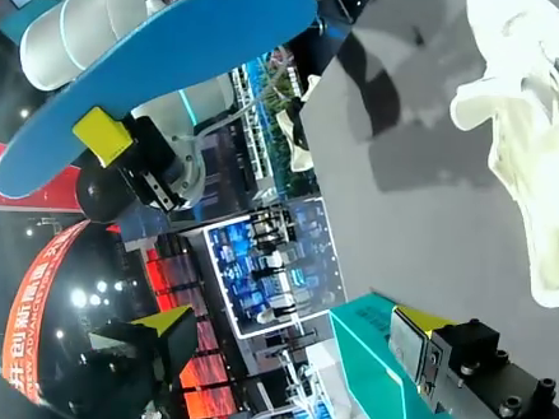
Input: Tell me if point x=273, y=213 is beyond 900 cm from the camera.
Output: Nope
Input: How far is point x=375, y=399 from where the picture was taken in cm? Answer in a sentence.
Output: It's 58 cm away.
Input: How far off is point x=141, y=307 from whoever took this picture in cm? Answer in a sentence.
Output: I'd estimate 573 cm.
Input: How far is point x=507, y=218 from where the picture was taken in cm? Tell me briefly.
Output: Looks like 24 cm.
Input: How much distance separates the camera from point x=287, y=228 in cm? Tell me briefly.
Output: Maybe 583 cm.
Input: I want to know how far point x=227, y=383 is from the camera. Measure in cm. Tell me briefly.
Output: About 571 cm.
